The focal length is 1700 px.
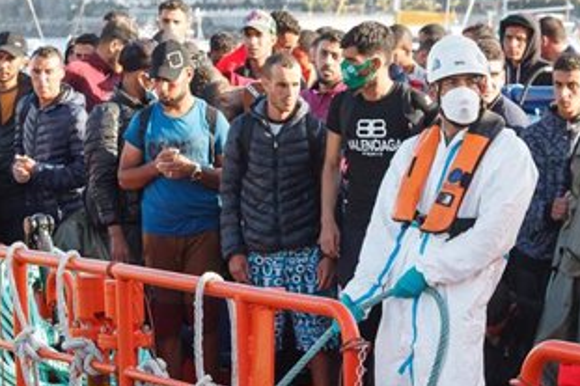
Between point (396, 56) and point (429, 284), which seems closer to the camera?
point (429, 284)

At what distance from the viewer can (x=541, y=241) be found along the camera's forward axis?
710 centimetres

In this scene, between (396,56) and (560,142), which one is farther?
(396,56)

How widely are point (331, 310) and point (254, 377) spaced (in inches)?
15.6

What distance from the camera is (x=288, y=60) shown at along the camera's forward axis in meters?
7.05

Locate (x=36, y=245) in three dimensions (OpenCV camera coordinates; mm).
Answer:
(-1131, 232, 7566)

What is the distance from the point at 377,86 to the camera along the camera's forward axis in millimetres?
6794

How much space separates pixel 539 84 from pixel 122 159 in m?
3.11

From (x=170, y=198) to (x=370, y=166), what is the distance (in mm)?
1030

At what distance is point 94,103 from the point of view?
9.31 m

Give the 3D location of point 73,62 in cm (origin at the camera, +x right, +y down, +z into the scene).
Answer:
(-123, -74, 969)

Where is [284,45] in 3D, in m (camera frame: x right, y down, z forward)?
(-0.03, -0.84, 9.78)

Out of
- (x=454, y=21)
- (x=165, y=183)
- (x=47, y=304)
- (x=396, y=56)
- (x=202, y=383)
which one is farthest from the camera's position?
(x=454, y=21)

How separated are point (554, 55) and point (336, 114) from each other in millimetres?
3769

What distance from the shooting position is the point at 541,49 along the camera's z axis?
10328 mm

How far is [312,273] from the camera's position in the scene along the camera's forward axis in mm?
7139

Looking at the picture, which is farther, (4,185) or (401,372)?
(4,185)

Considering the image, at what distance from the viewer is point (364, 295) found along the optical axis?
553cm

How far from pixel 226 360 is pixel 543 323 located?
1834mm

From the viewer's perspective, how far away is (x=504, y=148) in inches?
214

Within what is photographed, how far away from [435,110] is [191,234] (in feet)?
4.32

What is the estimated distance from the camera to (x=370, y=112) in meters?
6.79

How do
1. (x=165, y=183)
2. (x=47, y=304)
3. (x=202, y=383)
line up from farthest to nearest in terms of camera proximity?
(x=165, y=183) → (x=47, y=304) → (x=202, y=383)
